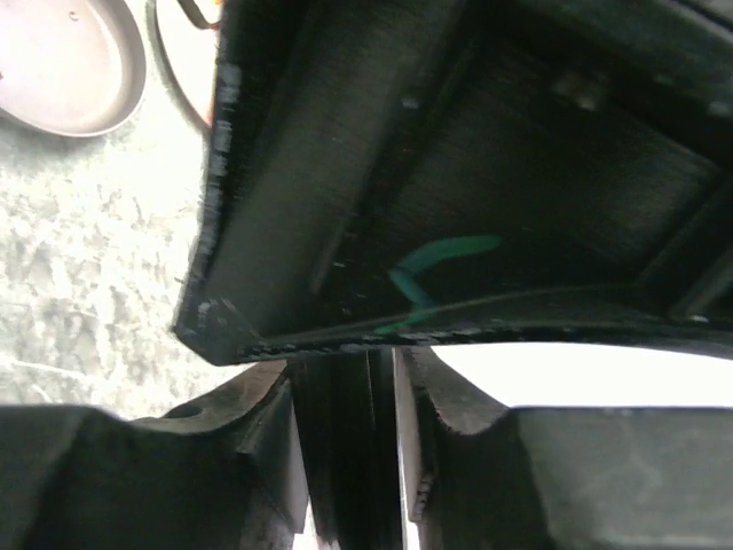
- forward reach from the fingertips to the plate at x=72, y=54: 0.204 m
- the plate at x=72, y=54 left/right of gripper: left
